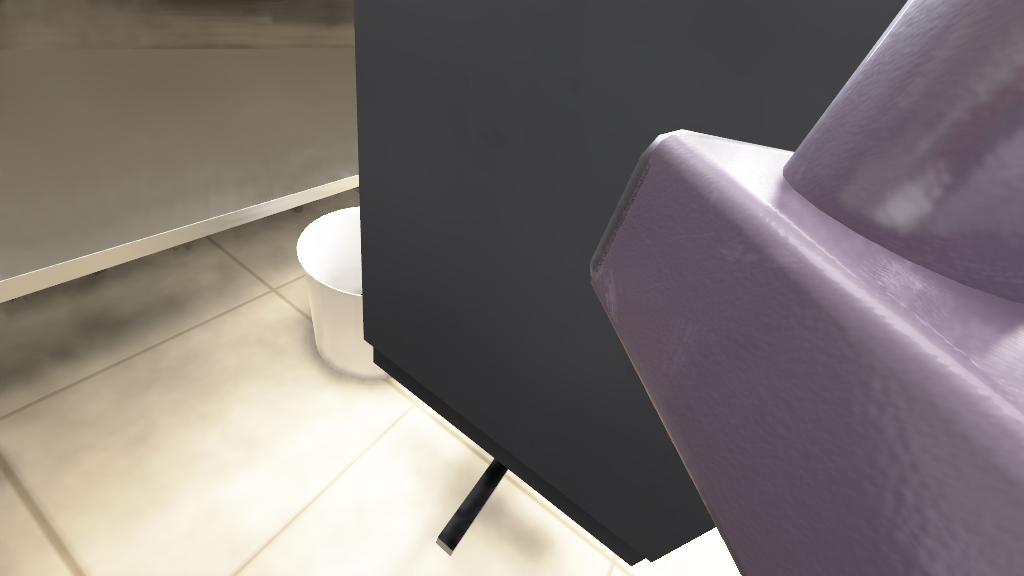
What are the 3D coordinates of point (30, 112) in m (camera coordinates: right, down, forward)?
(-1.250, -0.456, 0.979)

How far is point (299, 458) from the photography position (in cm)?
87.9

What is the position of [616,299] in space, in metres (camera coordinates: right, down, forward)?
(0.015, 0.002, 0.053)

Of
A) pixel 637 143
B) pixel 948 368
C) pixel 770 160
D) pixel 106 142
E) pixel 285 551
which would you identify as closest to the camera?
pixel 948 368

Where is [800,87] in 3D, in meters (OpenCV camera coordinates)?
(0.124, -0.086, 0.163)

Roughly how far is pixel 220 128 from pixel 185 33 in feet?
3.69

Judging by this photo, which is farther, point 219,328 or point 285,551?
point 219,328

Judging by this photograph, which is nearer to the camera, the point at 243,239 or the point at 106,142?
the point at 106,142

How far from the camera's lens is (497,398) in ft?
1.30

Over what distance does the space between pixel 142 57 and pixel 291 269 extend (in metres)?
0.98

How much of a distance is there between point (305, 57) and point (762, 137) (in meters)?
2.23

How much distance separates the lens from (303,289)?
1.25 meters

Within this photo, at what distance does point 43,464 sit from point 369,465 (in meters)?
0.62

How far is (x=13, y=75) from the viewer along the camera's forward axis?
108.9 centimetres

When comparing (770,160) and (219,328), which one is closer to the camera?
(770,160)

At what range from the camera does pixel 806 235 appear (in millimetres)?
31

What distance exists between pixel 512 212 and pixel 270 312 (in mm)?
1157

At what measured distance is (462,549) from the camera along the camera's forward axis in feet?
2.70

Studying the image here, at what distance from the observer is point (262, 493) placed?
0.81 meters

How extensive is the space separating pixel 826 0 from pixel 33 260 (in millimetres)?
1100

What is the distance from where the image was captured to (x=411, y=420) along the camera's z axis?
3.311 ft

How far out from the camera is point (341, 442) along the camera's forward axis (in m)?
0.93

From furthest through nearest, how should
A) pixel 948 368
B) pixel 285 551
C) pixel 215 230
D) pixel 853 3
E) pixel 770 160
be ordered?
pixel 215 230
pixel 285 551
pixel 853 3
pixel 770 160
pixel 948 368
